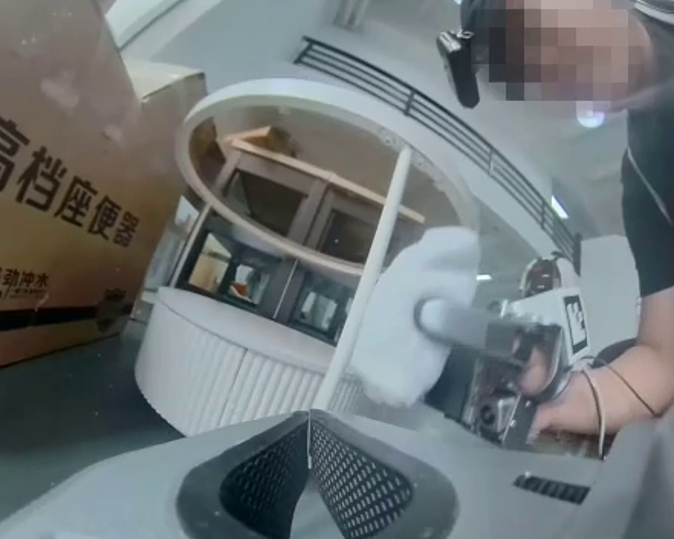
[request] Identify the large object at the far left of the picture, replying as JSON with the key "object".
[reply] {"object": "cardboard box"}
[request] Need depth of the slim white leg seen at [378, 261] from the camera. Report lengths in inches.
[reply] 7.0
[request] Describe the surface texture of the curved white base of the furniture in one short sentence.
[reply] It has narrow vertical ridges running all the way along it.
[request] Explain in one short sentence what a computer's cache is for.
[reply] A cache keeps frequently used data close at hand so that it can be fetched faster.
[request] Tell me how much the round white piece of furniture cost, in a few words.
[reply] Can't tell from the photo.
